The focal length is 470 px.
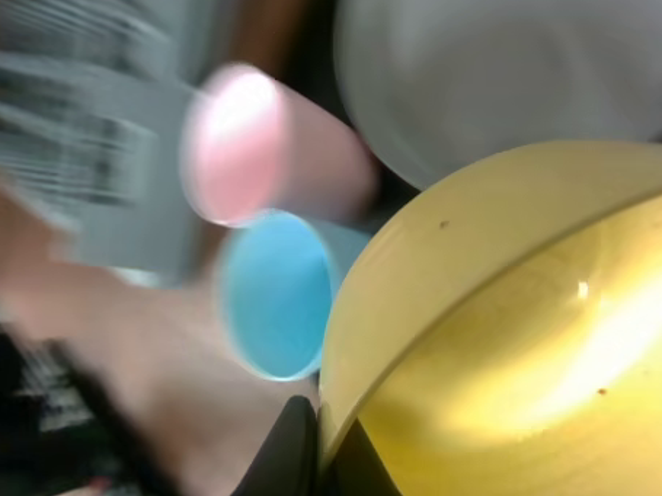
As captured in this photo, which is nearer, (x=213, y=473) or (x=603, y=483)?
(x=603, y=483)

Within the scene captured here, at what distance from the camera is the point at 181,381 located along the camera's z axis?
0.427 meters

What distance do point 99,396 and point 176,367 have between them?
158 millimetres

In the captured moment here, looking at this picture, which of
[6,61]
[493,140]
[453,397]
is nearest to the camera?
[453,397]

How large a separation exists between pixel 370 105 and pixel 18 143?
562 mm

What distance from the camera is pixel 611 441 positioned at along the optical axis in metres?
0.127

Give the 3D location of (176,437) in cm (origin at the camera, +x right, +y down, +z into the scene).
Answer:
(-14.2, 17.4, 42.9)

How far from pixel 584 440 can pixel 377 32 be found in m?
0.238

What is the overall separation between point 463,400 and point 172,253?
0.319 metres

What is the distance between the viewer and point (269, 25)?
0.364 m

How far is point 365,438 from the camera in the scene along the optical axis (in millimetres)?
75

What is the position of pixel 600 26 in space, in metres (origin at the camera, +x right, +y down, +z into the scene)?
(0.119, -0.098, 0.210)

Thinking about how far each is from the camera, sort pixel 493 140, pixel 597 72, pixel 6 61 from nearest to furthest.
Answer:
pixel 597 72 → pixel 493 140 → pixel 6 61

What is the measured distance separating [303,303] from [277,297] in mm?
16

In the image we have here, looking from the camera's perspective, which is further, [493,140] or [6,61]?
[6,61]

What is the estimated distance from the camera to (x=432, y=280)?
75 mm

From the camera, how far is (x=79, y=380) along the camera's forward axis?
545 mm

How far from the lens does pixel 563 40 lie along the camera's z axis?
8.64 inches

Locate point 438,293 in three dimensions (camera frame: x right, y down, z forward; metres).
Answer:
(0.016, 0.007, 0.071)

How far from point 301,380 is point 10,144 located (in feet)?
1.858

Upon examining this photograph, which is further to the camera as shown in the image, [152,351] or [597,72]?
[152,351]

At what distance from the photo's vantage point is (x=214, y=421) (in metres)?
0.391

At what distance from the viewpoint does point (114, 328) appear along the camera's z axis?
521 mm
